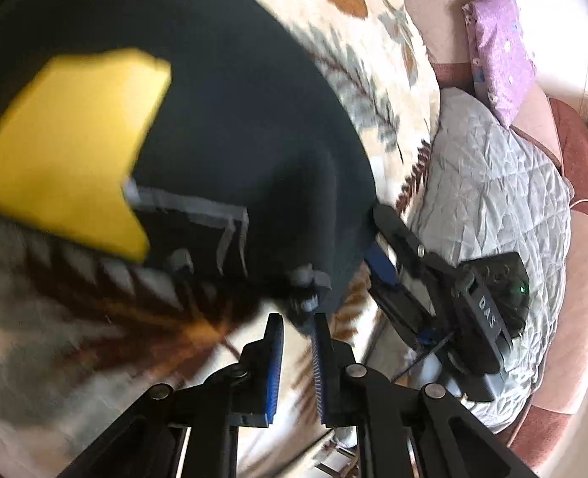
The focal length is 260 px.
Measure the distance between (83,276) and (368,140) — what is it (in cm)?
20.2

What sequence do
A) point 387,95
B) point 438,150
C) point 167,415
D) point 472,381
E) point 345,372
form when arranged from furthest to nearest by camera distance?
1. point 438,150
2. point 387,95
3. point 472,381
4. point 345,372
5. point 167,415

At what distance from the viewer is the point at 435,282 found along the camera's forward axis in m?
0.14

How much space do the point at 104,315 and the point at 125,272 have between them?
0.058ft

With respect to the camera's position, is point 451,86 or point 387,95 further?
point 451,86

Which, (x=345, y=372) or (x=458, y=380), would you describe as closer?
(x=345, y=372)

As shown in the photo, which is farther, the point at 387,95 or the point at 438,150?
the point at 438,150

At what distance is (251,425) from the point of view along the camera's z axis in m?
0.06

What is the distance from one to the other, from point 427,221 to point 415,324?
0.20m

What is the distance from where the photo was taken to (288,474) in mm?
200

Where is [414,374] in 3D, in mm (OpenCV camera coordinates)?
(91, 100, 159)

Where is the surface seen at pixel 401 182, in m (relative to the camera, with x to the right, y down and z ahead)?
(0.122, -0.066, 0.273)

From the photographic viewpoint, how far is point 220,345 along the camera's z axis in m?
0.11

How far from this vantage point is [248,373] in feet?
0.25

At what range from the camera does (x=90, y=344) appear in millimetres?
65

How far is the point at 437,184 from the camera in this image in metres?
0.34

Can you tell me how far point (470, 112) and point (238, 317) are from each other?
47.6 cm

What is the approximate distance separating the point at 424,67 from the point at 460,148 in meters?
0.15

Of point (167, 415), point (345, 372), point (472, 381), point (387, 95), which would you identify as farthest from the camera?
point (387, 95)

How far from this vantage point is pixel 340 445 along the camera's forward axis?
277mm

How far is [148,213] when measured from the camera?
71mm

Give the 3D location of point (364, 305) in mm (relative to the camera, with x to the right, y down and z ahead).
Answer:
(72, 67, 249)
